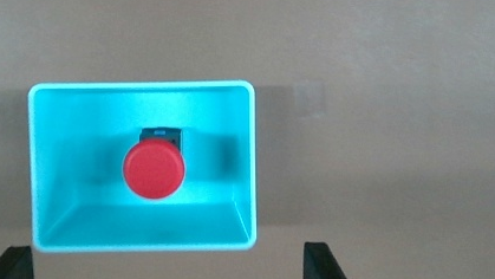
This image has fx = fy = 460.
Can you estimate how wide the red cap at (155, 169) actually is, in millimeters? 38 millimeters
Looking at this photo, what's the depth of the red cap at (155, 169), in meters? 0.282 meters
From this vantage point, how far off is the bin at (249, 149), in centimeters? 29.3 centimeters
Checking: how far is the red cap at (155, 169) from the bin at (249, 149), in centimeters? 6.1 centimeters
